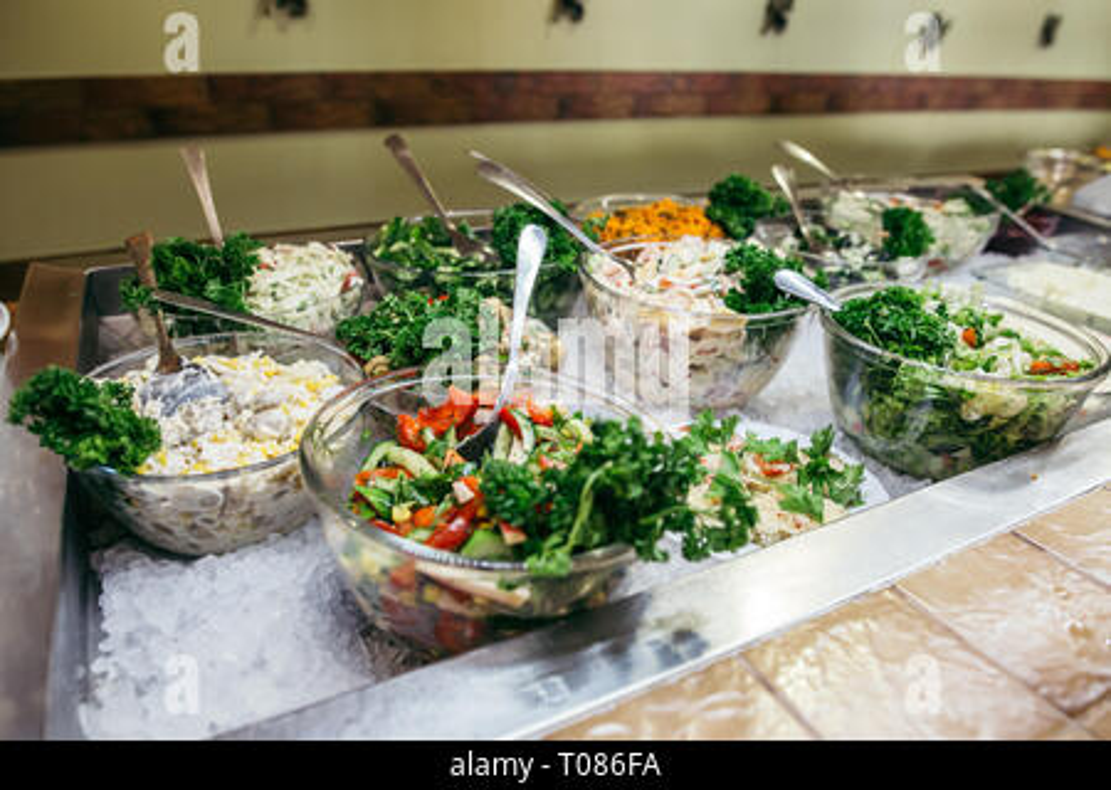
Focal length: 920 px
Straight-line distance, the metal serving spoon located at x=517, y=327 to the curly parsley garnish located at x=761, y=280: 0.258m.
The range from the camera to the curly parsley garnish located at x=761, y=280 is 0.849m.
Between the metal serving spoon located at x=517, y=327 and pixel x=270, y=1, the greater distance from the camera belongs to pixel x=270, y=1.
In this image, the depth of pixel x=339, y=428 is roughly 0.656m.
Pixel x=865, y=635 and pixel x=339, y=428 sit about 0.373m from each other.
